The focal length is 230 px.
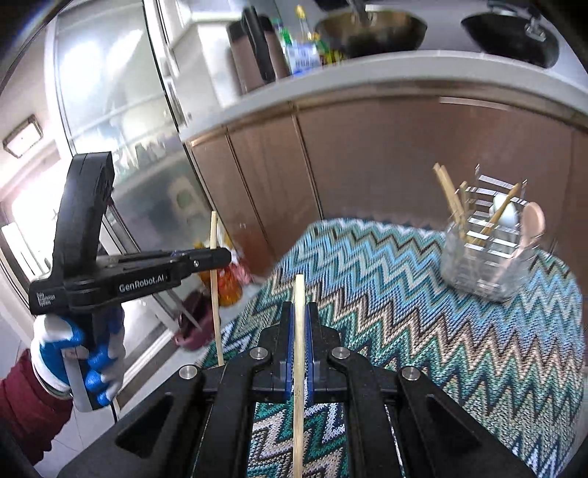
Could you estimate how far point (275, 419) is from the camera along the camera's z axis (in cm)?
21.5

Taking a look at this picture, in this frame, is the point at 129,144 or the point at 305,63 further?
the point at 129,144

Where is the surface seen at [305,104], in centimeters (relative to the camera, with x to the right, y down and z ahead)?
(1.4, -29.8, 39.5)

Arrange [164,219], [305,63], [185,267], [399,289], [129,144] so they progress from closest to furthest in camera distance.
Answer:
[185,267] < [399,289] < [305,63] < [129,144] < [164,219]

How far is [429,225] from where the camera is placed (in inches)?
16.16

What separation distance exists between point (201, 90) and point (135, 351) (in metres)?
1.29

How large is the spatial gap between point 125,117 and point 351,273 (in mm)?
1086

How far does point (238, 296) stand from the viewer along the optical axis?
1091mm

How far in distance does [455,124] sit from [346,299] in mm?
340

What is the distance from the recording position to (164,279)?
0.411ft

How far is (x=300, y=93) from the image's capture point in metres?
0.38

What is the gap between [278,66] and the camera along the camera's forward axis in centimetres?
44.1

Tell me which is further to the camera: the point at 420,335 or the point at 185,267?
the point at 420,335

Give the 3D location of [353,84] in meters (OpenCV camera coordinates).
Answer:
(0.095, -0.292, 0.313)

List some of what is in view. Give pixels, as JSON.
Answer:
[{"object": "glass door", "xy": [110, 110]}]

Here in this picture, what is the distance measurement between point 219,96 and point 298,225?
0.46 m

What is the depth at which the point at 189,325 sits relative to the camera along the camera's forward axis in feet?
2.94

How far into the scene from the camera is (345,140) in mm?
405
